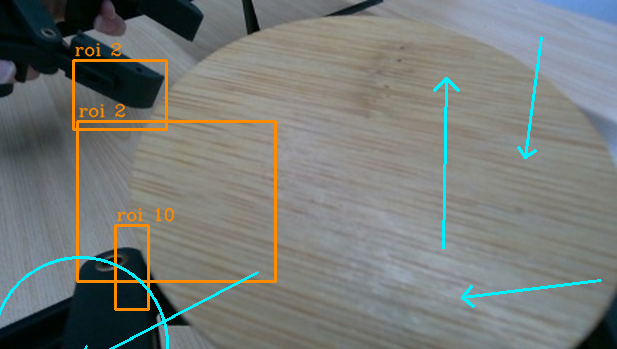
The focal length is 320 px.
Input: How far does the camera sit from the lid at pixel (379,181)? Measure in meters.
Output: 0.063m.
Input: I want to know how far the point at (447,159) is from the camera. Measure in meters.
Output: 0.065m.
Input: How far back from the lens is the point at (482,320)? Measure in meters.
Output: 0.050m.
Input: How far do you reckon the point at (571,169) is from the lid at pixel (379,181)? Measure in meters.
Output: 0.038m.
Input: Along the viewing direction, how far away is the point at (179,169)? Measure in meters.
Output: 0.067m.
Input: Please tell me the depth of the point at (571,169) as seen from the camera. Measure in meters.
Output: 0.062m.
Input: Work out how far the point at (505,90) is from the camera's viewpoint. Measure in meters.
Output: 0.073m.
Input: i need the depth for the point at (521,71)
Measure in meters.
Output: 0.076m.
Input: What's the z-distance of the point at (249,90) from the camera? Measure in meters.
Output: 0.078m.
